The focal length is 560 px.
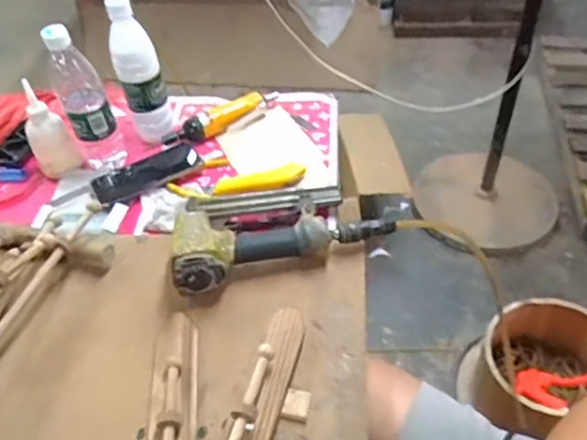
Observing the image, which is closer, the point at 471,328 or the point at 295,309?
the point at 295,309

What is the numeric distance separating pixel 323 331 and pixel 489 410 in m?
0.382

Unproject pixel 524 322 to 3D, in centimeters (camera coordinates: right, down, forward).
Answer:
(39.3, 17.5, 94.7)

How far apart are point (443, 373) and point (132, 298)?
0.821 meters

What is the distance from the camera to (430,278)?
140.9 centimetres

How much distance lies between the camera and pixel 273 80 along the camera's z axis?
200.7cm

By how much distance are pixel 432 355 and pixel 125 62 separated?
0.899 metres

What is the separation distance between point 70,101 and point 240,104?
25.4 cm

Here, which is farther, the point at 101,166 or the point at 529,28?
the point at 529,28

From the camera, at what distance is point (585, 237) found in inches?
57.15

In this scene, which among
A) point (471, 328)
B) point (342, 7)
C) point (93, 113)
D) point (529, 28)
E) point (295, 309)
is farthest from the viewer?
point (342, 7)

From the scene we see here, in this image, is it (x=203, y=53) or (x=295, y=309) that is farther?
(x=203, y=53)

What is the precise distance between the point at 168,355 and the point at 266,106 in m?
0.463

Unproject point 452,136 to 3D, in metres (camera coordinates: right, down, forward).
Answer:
(0.476, -0.251, 1.664)

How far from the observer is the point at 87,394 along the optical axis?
0.604m

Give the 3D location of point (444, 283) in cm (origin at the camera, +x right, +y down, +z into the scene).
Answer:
(37.9, 15.9, 139.9)

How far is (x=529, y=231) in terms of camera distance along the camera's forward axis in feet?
4.728

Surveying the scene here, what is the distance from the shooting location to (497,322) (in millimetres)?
835

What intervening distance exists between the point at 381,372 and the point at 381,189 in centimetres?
84.5

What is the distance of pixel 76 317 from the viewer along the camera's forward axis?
0.666m

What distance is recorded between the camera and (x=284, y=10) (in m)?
1.814

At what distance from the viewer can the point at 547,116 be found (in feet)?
5.286

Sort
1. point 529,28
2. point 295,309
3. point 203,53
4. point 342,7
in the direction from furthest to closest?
point 203,53
point 342,7
point 529,28
point 295,309
